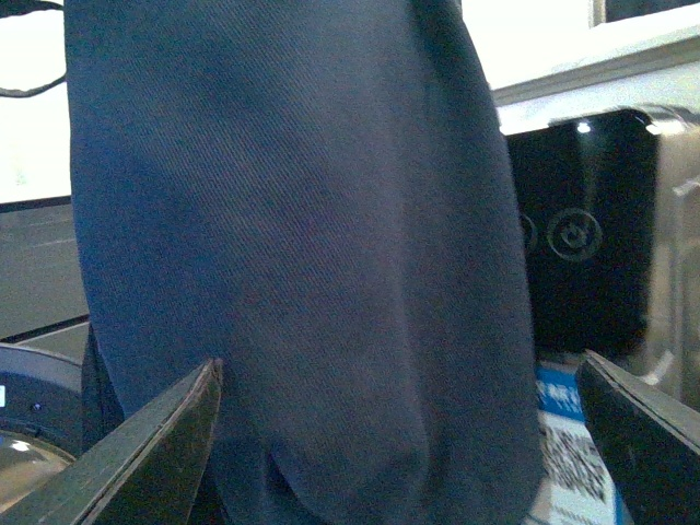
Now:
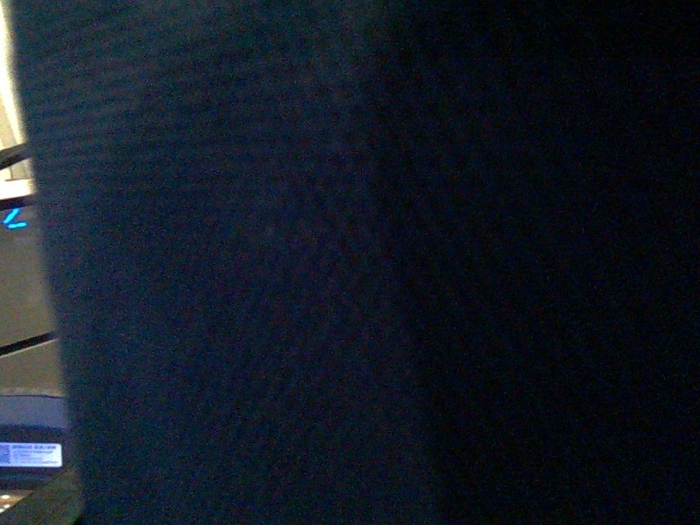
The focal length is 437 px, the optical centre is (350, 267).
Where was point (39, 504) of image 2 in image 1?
on the gripper
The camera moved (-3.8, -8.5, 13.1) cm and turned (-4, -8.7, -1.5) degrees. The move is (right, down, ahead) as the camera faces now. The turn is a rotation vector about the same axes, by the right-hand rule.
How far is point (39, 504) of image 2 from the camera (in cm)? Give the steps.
In image 1: it moves with the camera, so can't triangulate
Estimated depth: about 5.9 cm
